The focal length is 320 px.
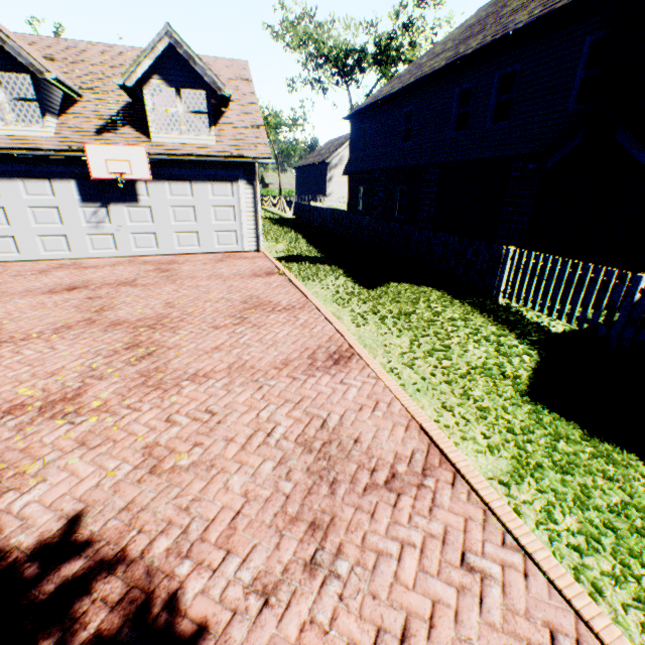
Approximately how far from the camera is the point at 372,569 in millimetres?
2777

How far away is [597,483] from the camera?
12.1ft

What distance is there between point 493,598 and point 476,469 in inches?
52.9

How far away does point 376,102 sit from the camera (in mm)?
17766

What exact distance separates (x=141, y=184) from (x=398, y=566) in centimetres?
1322

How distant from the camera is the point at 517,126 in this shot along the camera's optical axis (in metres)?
10.4

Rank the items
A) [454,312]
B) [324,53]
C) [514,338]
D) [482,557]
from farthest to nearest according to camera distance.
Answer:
[324,53] > [454,312] > [514,338] > [482,557]

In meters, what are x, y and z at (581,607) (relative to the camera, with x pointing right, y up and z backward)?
(2.05, -2.26, -2.56)

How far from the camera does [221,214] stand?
1262 centimetres

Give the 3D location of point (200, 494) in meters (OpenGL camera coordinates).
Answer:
(-1.26, -1.77, -3.32)

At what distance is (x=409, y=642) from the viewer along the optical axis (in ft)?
7.78

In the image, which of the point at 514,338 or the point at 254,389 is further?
the point at 514,338

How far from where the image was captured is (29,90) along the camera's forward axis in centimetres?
1447

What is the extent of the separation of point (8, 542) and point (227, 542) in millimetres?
1911

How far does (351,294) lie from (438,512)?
234 inches

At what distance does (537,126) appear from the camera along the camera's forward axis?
977 centimetres

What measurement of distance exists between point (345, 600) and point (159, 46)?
14.1 m

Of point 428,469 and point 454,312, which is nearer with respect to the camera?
point 428,469

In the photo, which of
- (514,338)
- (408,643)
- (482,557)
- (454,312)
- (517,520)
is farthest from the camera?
(454,312)

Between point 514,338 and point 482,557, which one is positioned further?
point 514,338

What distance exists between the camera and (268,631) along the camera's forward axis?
94.3 inches

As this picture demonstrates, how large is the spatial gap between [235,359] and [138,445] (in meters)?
2.08

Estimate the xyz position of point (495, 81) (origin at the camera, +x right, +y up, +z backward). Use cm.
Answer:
(587, 820, -1095)
